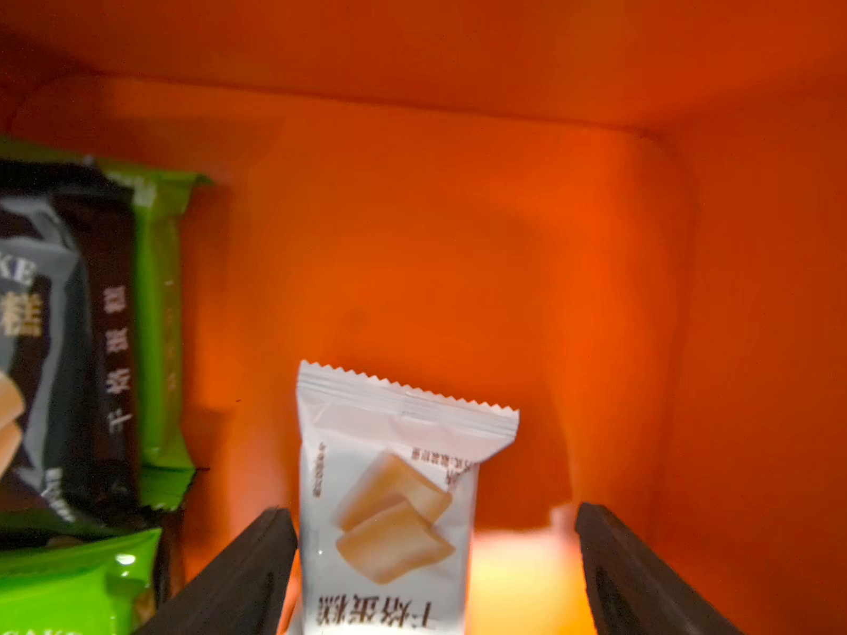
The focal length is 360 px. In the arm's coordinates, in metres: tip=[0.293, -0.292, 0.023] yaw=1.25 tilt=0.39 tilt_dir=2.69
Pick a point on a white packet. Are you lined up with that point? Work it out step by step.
White packet: pixel (395, 444)
Going straight down, the gripper lands at: (427, 521)
Gap right in the image ≈ -0.008 m
Gap up in the image ≈ 0.023 m
Image right, in the arm's axes = (cos(yaw), sin(yaw)) = (cos(1.25), sin(1.25)) = (0.315, 0.949)
Image up, in the arm's axes = (-sin(yaw), cos(yaw)) = (-0.949, 0.315)
Move = gap right * image right + gap up * image up = -0.008 * (0.315, 0.949) + 0.023 * (-0.949, 0.315) = (-0.024, 0.000) m
New position = tip + move = (0.293, -0.292) + (-0.024, 0.000) = (0.269, -0.292) m
Length of the move = sqrt((-0.024)^2 + 0.000^2) = 0.024 m
Lined up (within 0.02 m)? 0.024 >= 0.02, so no
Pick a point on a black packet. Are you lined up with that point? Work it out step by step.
Black packet: pixel (21, 230)
Going straight down, the gripper lands at: (427, 521)
Gap right in the image ≈ -0.073 m
Gap up in the image ≈ 0.067 m
Image right, in the arm's axes = (cos(yaw), sin(yaw)) = (cos(1.25), sin(1.25)) = (0.315, 0.949)
Image up, in the arm's axes = (-sin(yaw), cos(yaw)) = (-0.949, 0.315)
Move = gap right * image right + gap up * image up = -0.073 * (0.315, 0.949) + 0.067 * (-0.949, 0.315) = (-0.087, -0.048) m
New position = tip + move = (0.293, -0.292) + (-0.087, -0.048) = (0.206, -0.340) m
Length of the move = sqrt((-0.087)^2 + (-0.048)^2) = 0.099 m
Lined up (within 0.02 m)? 0.099 >= 0.02, so no
